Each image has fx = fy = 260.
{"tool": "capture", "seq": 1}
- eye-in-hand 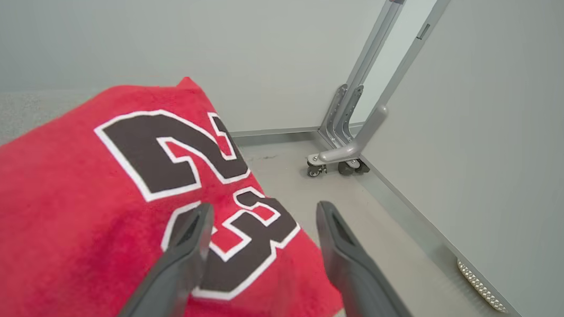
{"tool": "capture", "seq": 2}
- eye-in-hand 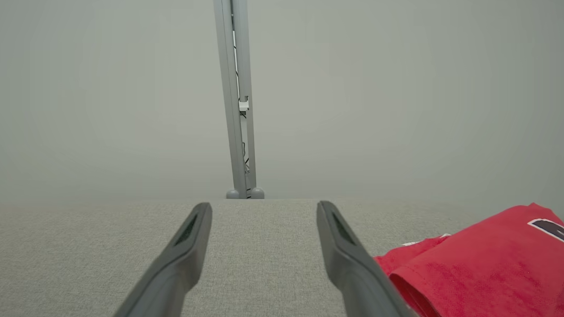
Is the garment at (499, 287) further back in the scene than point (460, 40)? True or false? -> False
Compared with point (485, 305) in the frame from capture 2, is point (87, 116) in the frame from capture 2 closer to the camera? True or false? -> False
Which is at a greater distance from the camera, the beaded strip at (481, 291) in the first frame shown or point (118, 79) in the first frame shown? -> The beaded strip at (481, 291) in the first frame shown
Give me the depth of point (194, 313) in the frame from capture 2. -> 236 mm
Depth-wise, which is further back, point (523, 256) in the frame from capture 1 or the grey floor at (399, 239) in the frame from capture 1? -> The grey floor at (399, 239) in the frame from capture 1
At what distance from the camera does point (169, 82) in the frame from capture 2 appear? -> 677 mm
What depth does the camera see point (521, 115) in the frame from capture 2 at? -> 699 mm
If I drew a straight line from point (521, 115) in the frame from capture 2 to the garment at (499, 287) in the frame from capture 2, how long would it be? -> 694 mm
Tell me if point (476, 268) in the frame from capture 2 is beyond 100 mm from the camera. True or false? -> True
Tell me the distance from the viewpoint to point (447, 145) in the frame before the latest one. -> 634 mm
